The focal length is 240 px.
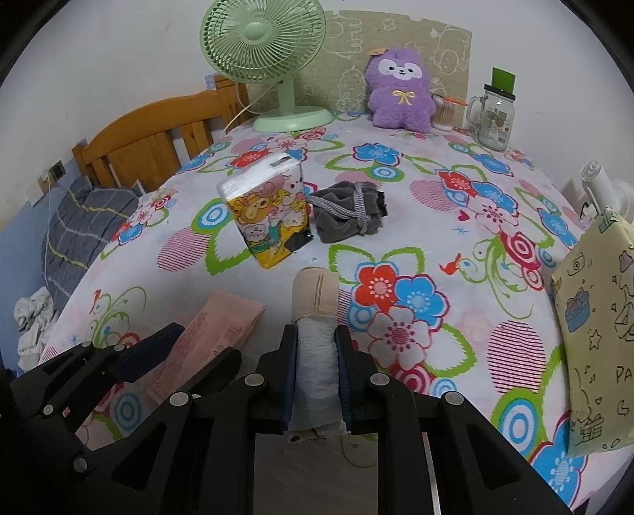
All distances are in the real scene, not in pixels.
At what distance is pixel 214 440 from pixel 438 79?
682 millimetres

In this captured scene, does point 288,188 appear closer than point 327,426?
No

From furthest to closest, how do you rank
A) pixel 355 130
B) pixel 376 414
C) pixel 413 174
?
1. pixel 355 130
2. pixel 413 174
3. pixel 376 414

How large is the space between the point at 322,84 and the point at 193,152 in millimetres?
434

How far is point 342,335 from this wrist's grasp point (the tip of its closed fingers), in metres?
0.026

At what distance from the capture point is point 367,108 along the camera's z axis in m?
0.493

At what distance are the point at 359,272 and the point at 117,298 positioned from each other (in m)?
0.217

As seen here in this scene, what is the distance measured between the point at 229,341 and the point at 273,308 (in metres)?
0.038

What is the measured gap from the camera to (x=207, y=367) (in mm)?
106

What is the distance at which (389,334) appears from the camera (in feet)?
0.463

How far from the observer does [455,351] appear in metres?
0.128

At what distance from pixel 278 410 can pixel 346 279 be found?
114 mm

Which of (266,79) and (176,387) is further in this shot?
(266,79)

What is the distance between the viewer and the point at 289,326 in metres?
0.116

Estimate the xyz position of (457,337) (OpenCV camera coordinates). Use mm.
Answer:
(92, 42, 134)

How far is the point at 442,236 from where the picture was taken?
194 mm

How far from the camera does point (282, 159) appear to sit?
0.459ft

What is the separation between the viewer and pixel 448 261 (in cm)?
17.5

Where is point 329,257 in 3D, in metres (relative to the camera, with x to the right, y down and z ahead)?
(0.011, -0.011, 0.186)

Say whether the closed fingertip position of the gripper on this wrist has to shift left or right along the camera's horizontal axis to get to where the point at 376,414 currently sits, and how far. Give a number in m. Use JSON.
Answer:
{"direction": "right", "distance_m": 0.018}

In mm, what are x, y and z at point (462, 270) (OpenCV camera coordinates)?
(116, -1, 168)

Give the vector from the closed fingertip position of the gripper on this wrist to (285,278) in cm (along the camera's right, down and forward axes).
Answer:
(-2.2, -3.2, 4.6)

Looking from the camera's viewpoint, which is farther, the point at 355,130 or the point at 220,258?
the point at 355,130

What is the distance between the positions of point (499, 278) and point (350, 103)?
53.8 centimetres

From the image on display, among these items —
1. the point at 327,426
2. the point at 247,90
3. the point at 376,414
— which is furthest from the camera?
the point at 247,90

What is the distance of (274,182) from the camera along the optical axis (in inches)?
5.30

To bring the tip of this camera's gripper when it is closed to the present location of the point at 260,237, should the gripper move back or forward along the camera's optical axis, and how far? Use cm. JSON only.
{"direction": "forward", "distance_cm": 2.7}
